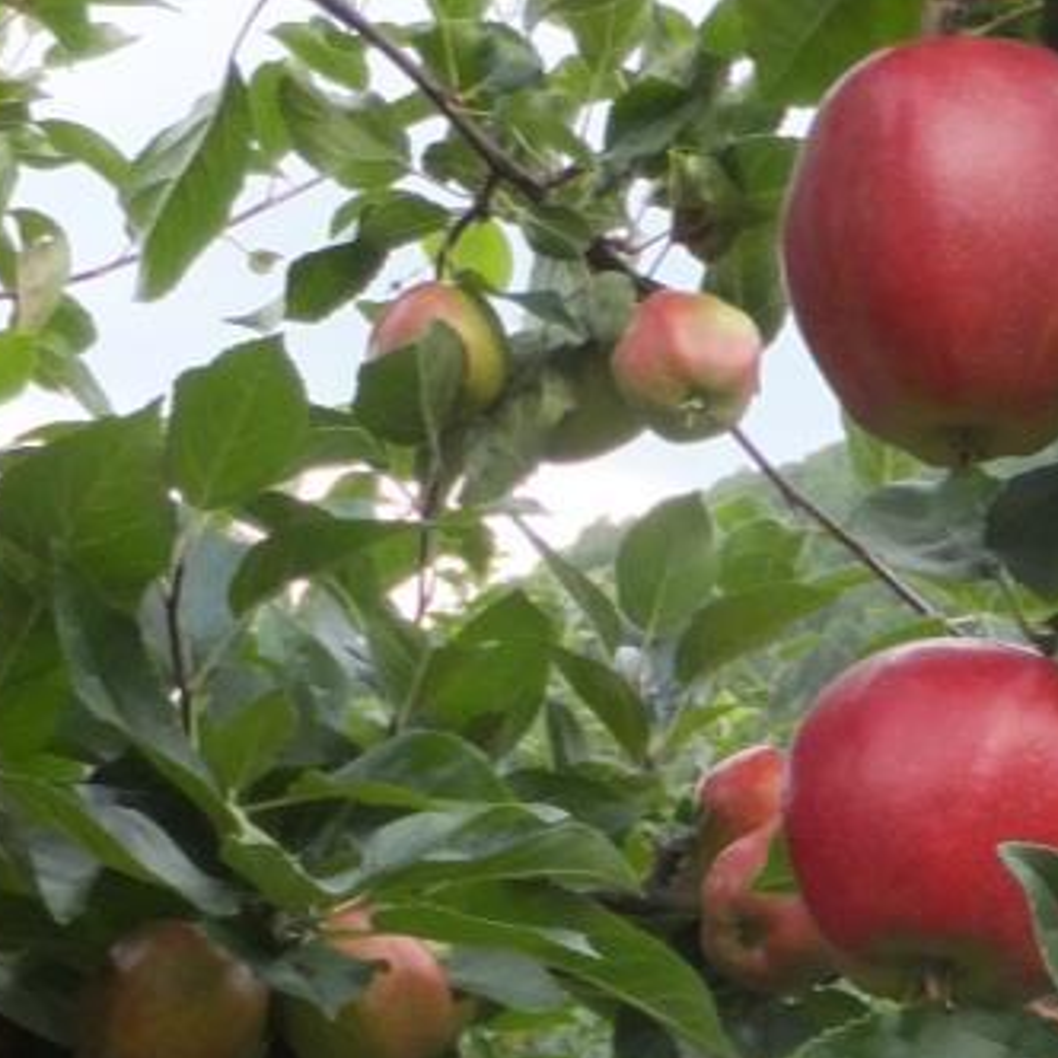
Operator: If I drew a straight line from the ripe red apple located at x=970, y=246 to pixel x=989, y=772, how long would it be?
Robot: 9.4cm
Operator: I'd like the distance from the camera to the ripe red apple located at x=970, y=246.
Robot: 71.1cm
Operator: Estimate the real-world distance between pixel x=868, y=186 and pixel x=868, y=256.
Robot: 1.2cm
